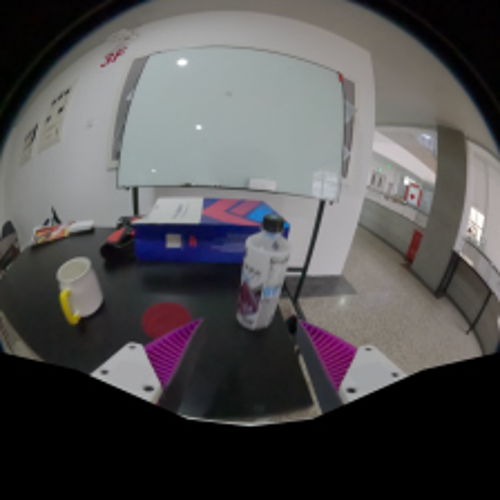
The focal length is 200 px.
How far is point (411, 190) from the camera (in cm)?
312.8
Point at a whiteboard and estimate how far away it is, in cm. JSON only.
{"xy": [226, 117], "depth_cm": 78.8}
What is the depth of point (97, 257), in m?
0.427
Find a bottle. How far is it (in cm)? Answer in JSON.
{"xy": [266, 253], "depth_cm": 25.6}
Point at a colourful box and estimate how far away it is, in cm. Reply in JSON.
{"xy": [175, 231], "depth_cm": 45.9}
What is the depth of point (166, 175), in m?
0.850
